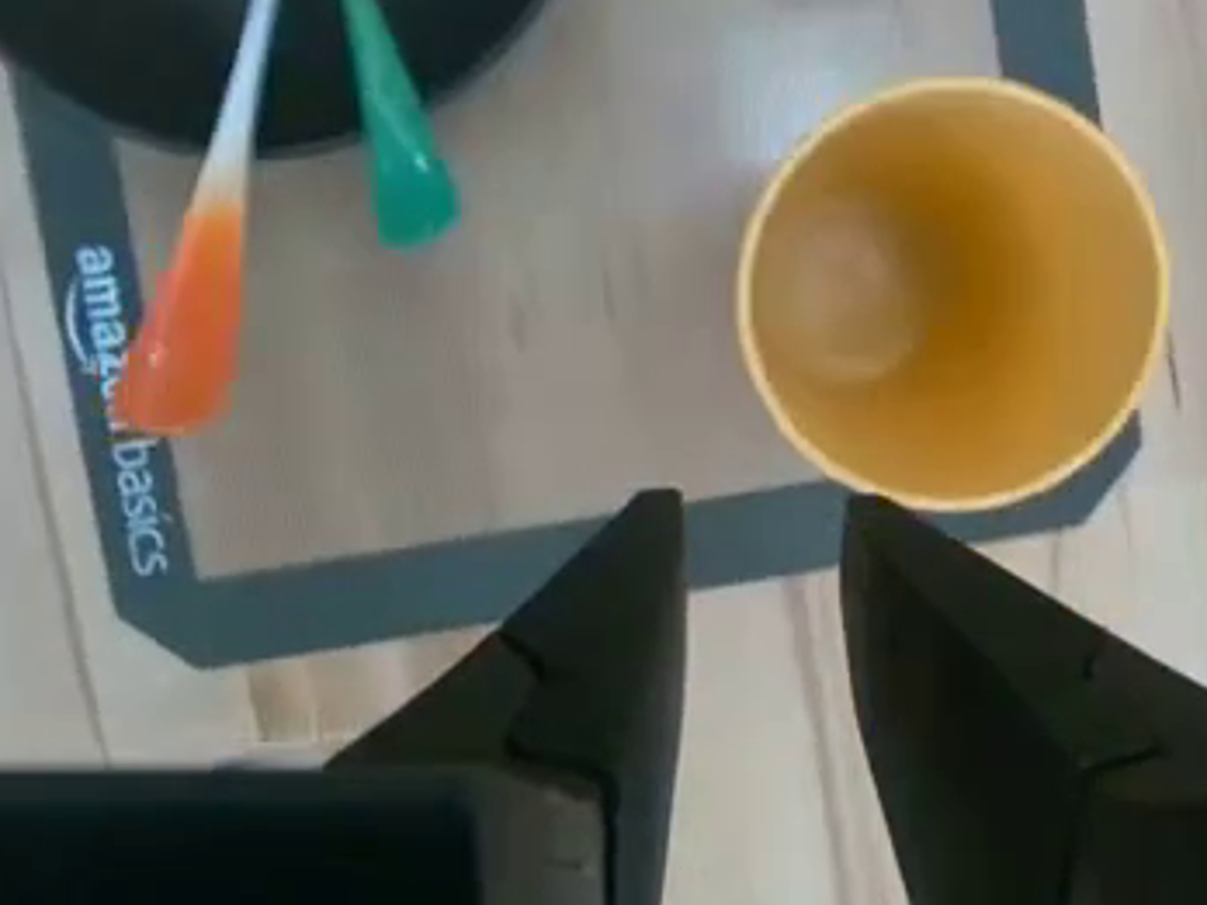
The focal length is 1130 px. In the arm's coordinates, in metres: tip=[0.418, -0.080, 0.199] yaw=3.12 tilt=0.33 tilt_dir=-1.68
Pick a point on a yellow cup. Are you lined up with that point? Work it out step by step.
Yellow cup: at (955, 286)
Where the gripper would land: (678, 393)
Gap right in the picture ≈ 0.072 m
Gap up in the picture ≈ 0.030 m
Picture right, in the arm's axes = (cos(yaw), sin(yaw)) = (cos(3.12), sin(3.12)) = (-1.000, 0.022)
Picture up, in the arm's axes = (-sin(yaw), cos(yaw)) = (-0.022, -1.000)
Move = gap right · picture right + gap up · picture up = 0.072 · (-1.000, 0.022) + 0.030 · (-0.022, -1.000) = (-0.073, -0.028) m
New position = tip + move = (0.418, -0.080) + (-0.073, -0.028) = (0.345, -0.108) m
Distance to move = √((-0.073)² + (-0.028)²) = 0.078 m
Lined up (within 0.02 m)? 0.078 ≥ 0.02, so no
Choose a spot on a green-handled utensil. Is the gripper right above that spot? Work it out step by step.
Green-handled utensil: at (372, 84)
Where the gripper would land: (678, 393)
Gap right in the picture ≈ -0.066 m
Gap up in the picture ≈ 0.069 m
Picture right, in the arm's axes = (cos(yaw), sin(yaw)) = (cos(3.12), sin(3.12)) = (-1.000, 0.022)
Picture up, in the arm's axes = (-sin(yaw), cos(yaw)) = (-0.022, -1.000)
Move = gap right · picture right + gap up · picture up = -0.066 · (-1.000, 0.022) + 0.069 · (-0.022, -1.000) = (0.064, -0.070) m
New position = tip + move = (0.418, -0.080) + (0.064, -0.070) = (0.482, -0.150) m
Distance to move = √(0.064² + (-0.070)²) = 0.095 m
Lined up (within 0.02 m)? 0.095 ≥ 0.02, so no
